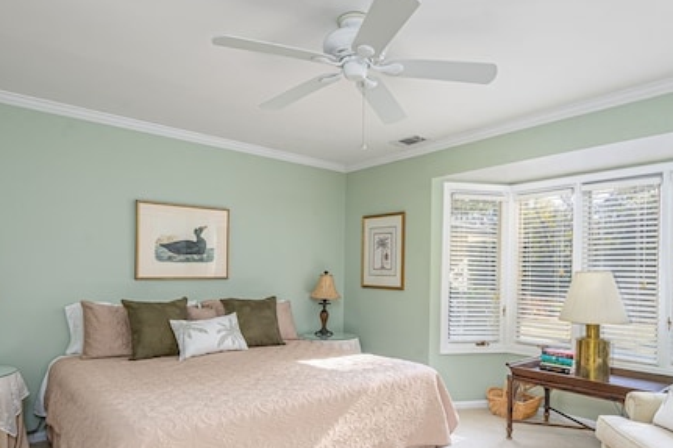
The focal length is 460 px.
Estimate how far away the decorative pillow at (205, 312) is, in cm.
392.1
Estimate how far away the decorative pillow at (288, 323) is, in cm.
445.3
